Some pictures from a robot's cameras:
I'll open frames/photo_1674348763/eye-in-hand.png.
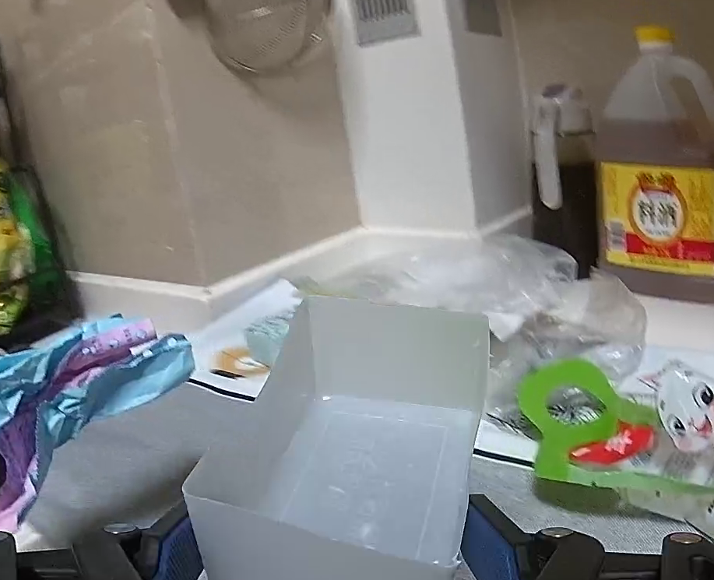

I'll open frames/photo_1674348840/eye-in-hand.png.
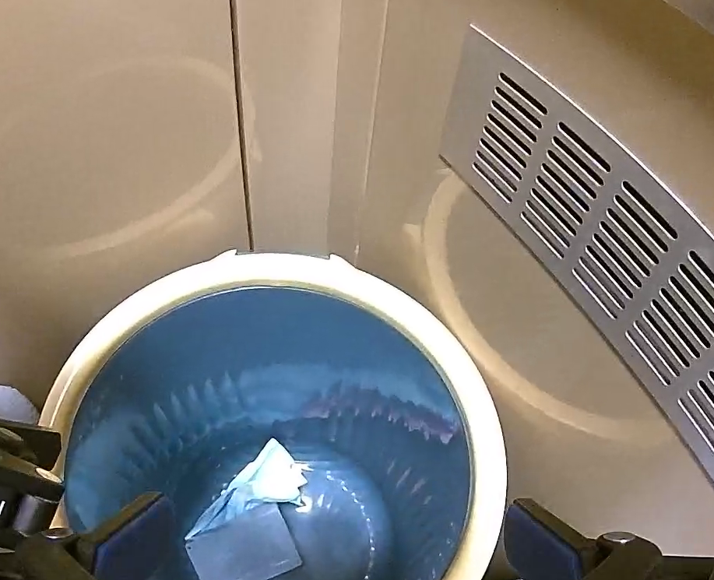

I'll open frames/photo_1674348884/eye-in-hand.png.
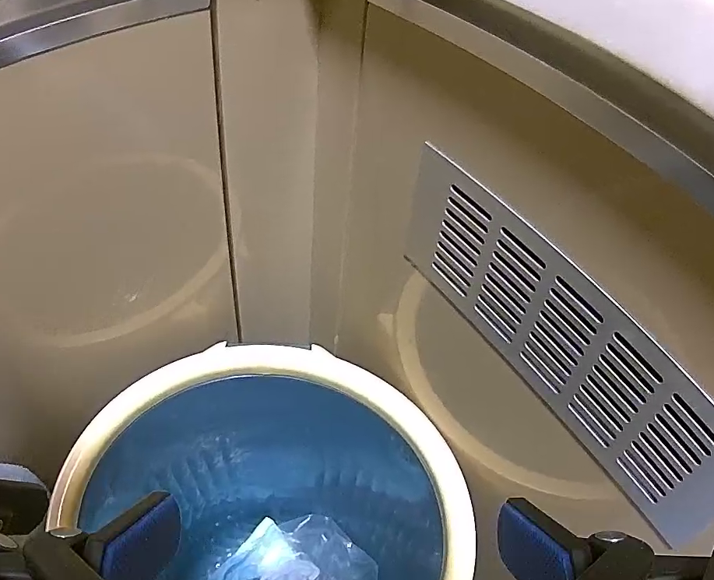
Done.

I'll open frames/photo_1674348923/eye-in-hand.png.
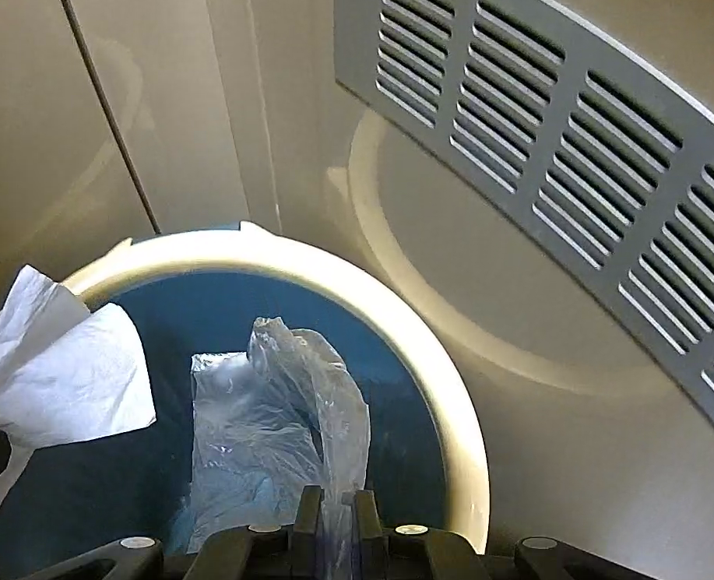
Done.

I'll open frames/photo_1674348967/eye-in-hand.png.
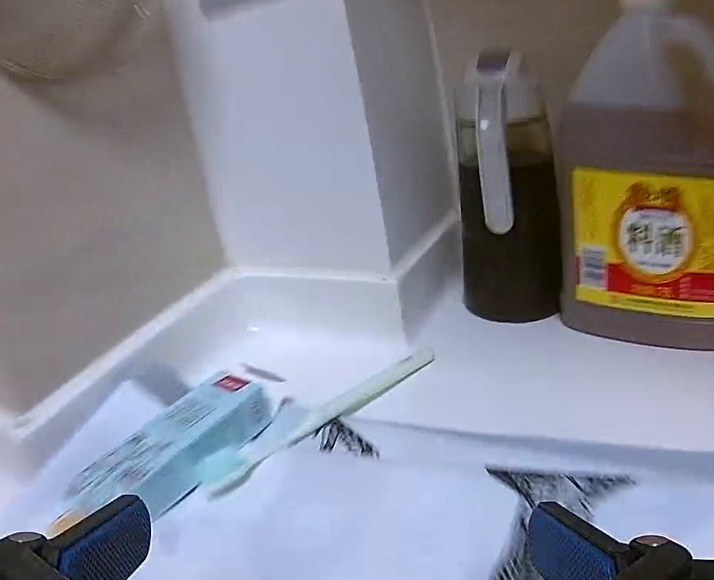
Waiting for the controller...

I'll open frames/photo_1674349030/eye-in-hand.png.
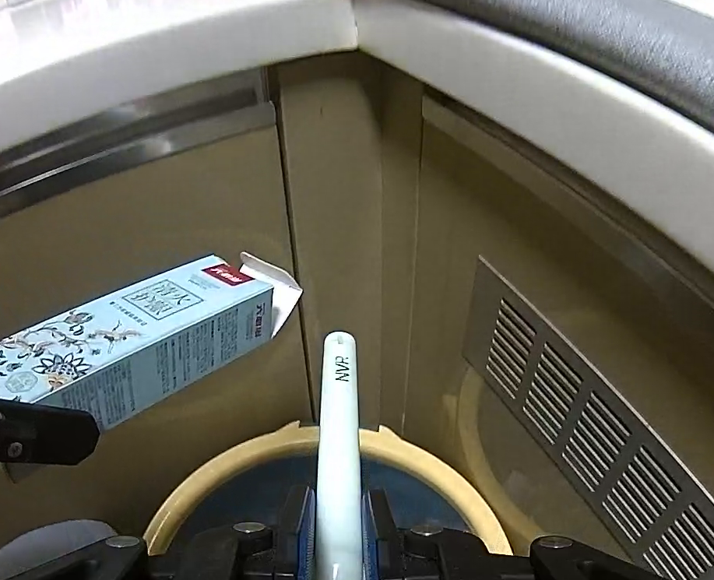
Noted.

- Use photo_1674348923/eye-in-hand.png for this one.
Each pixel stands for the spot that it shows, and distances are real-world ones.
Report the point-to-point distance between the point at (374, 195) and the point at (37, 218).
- The Euclidean distance from the point at (374, 195) to the point at (37, 218) measures 19.4 cm.
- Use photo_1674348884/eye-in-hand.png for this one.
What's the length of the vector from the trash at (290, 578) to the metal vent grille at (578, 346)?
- The distance from the trash at (290, 578) to the metal vent grille at (578, 346) is 39.5 cm.
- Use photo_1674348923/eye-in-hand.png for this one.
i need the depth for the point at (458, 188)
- Seen from the camera, the point at (458, 188) lies at a depth of 21.8 cm.
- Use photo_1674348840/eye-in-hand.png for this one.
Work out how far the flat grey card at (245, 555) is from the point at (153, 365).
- Straight-line distance, the flat grey card at (245, 555) to the point at (153, 365): 21.3 cm.
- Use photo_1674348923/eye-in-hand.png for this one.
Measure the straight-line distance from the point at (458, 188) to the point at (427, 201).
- The Euclidean distance from the point at (458, 188) to the point at (427, 201) measures 2.6 cm.
